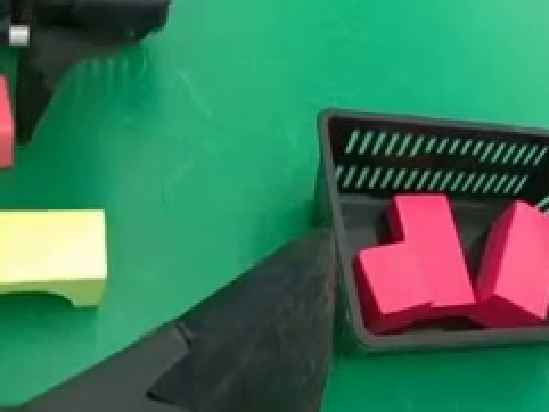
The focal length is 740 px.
**From where this photo was taken, how far away is the point at column 224, row 78?
[A] 22.0 inches
[B] 32.1 inches
[C] 10.4 inches
[D] 15.1 inches**
[D] 15.1 inches

**Please estimate how far the point at column 183, row 30 lies from the point at column 233, row 367.
[A] 3.0 inches
[B] 1.4 inches
[C] 13.5 inches
[D] 6.3 inches**
[C] 13.5 inches

**From the camera, how far is the point at column 436, row 226?
[A] 40.0 inches
[B] 23.1 inches
[C] 69.4 inches
[D] 13.3 inches**
[D] 13.3 inches

**How far off is the point at column 235, row 363 from whoever took this picture?
[A] 0.7 inches
[B] 2.7 inches
[C] 0.4 inches
[D] 1.4 inches**
[B] 2.7 inches

**Which is further into the scene, the point at column 165, row 269 or the point at column 233, row 367?
[A] the point at column 165, row 269
[B] the point at column 233, row 367**
[A] the point at column 165, row 269

**Is it more than 10 inches from the camera to the point at column 183, row 30?
[A] Yes
[B] No**
[A] Yes

**What's the length of the vector from the point at column 436, row 226 to the point at column 224, row 78?
[A] 5.2 inches
[B] 10.5 inches**
[A] 5.2 inches

